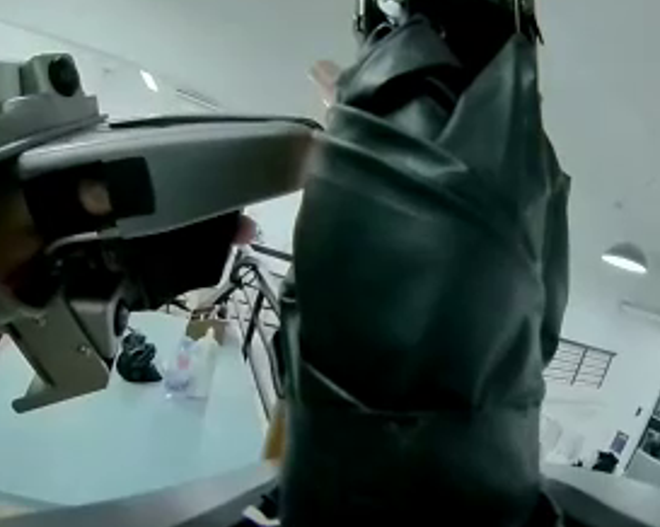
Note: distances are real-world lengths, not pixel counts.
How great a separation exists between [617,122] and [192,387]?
4.019 meters

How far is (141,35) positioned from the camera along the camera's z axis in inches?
129.29

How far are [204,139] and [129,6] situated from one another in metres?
4.214

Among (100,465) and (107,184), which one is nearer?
(107,184)

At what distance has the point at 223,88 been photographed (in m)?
4.113

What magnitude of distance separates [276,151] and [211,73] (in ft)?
14.657

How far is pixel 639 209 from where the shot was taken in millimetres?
3665

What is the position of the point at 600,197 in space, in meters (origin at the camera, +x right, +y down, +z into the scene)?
(3.488, -0.923, 3.897)

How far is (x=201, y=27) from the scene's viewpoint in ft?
10.961

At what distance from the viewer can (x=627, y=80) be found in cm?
226.3

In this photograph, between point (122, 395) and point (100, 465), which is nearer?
point (100, 465)

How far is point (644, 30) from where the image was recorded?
1.754m

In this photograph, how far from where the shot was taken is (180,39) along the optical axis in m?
3.426

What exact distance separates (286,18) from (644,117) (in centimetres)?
354.3

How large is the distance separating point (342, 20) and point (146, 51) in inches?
79.36

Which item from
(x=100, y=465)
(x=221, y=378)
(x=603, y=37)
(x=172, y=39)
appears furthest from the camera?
(x=172, y=39)

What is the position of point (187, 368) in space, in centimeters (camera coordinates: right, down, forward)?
(-43.3, 30.7, 107.6)

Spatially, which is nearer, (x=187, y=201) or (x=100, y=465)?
(x=187, y=201)

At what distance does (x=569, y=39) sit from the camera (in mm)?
2261

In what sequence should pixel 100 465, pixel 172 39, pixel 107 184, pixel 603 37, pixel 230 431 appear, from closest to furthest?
pixel 107 184
pixel 100 465
pixel 230 431
pixel 603 37
pixel 172 39

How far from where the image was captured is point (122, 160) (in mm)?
115

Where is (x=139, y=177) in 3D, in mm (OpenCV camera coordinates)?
(-64, -28, 119)

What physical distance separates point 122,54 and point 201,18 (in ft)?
2.942
